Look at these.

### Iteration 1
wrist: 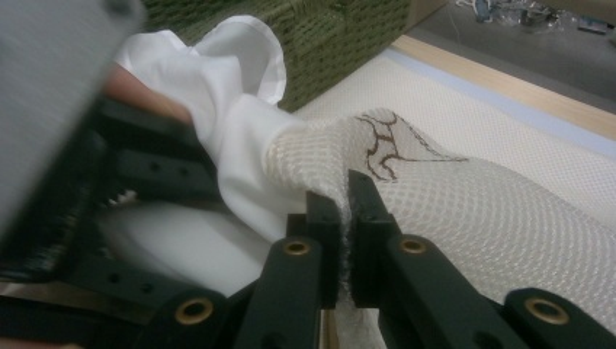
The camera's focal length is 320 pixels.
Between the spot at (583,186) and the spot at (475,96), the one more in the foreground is the spot at (583,186).
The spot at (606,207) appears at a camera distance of 28.0 cm.
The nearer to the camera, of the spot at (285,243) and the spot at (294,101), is the spot at (285,243).

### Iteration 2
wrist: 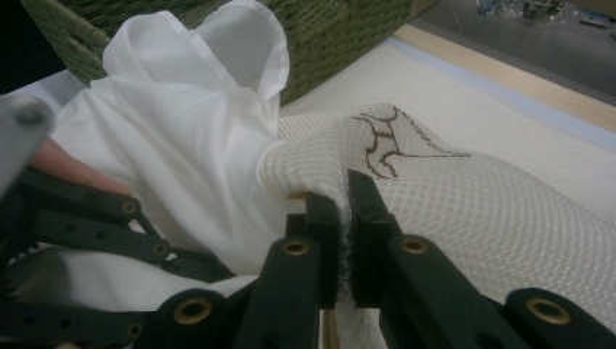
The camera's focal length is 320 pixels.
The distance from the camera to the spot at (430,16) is 177.1 cm.
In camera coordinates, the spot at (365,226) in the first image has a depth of 7.6 cm.
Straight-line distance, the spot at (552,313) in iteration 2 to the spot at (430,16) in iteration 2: 205.0 cm.
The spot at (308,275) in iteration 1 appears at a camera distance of 6.2 cm.
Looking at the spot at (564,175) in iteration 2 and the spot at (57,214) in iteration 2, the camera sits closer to the spot at (57,214) in iteration 2.
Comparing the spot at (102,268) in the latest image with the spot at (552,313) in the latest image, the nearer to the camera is the spot at (552,313) in the latest image.
